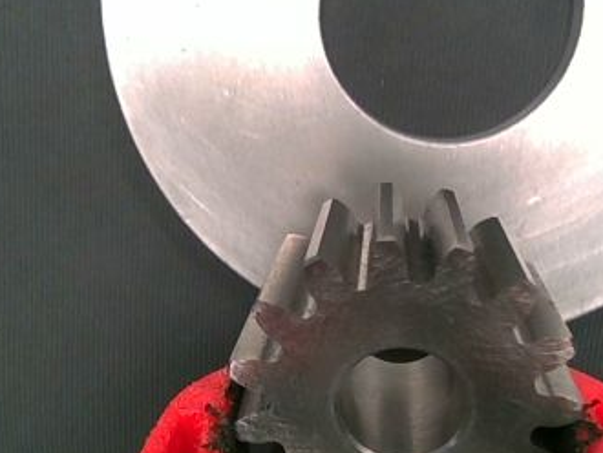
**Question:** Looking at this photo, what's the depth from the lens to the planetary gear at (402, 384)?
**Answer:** 9.4 cm

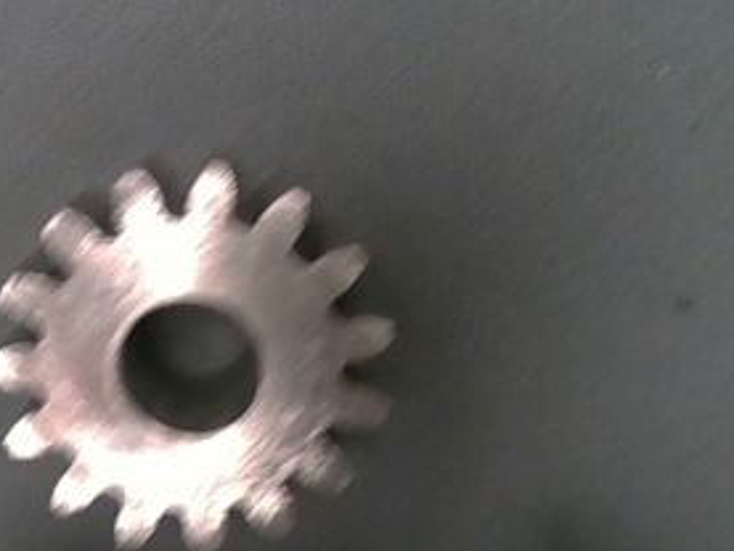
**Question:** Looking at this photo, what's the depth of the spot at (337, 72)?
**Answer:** 12.7 cm

